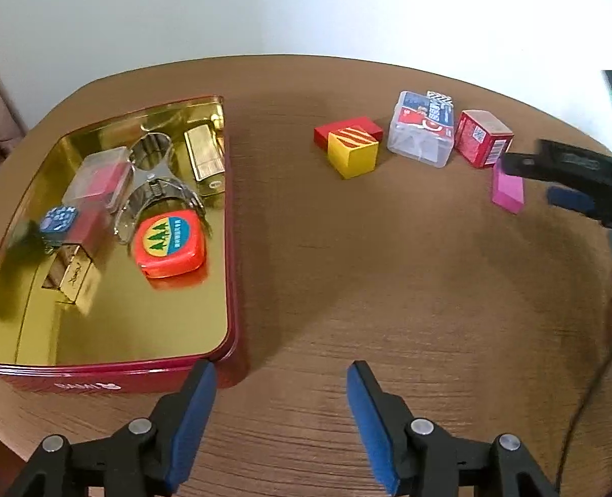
closest to cam between the surface at <270, 423> and the surface at <328, 281>?

the surface at <270, 423>

Tell me how far it is between the surface at <454, 372> and the surface at <282, 159>. Use centimetres.

20.3 centimeters

Distance of the surface at <454, 372> from the lens in centimetres?

15.4 centimeters

how far away is the surface at <482, 53> from the surface at <179, 266>
Use centimetres.

53.2 centimeters

The surface at <179, 266> vs the surface at <214, 42>: is the first one nearer the camera?

yes

does the camera sit more than 20 centimeters from the surface at <282, 159>

yes

Is the surface at <482, 53> more than 72 centimeters from where the picture was taken?

no

